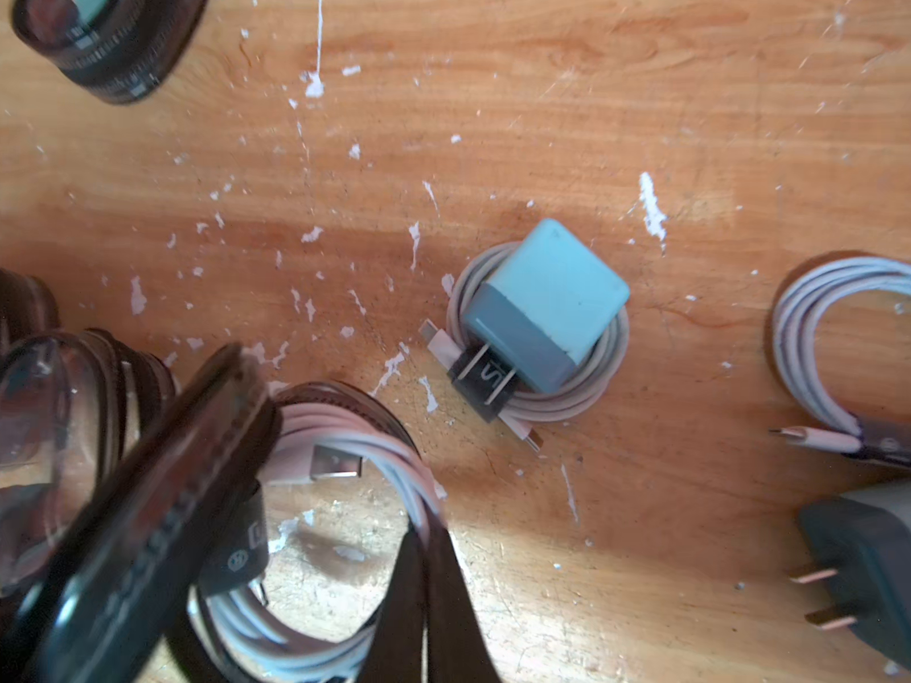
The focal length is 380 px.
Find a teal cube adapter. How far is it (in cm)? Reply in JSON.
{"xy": [544, 307], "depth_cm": 13.1}
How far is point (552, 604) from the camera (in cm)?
14.8
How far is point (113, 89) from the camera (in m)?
0.214
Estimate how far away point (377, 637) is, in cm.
6.4
